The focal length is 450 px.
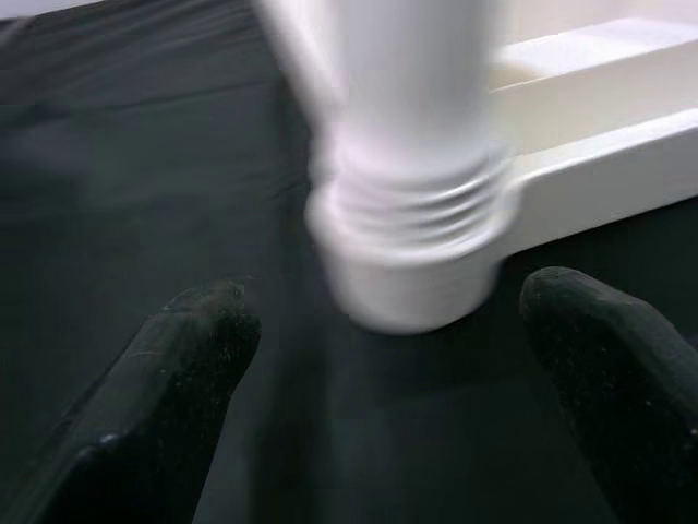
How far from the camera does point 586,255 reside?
0.490 feet

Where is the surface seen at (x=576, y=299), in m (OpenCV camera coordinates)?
(0.040, 0.007, 0.079)

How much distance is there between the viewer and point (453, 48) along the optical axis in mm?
91

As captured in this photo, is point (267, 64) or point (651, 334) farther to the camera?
point (267, 64)

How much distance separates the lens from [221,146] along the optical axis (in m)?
0.238

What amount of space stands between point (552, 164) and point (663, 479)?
93mm

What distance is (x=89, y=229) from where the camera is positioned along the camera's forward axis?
0.634ft

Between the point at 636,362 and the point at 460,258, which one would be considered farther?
the point at 460,258

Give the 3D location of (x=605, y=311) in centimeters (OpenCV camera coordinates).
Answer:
(4.1, 0.8, 7.2)

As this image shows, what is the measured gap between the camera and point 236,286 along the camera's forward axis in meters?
0.097

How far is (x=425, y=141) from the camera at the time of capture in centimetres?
10.2

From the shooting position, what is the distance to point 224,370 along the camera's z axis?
0.081 m

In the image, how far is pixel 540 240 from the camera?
0.149m

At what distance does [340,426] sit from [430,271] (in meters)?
0.047

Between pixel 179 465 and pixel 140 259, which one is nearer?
pixel 179 465

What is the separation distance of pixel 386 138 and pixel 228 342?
5.8cm

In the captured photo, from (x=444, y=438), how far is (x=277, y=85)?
256mm
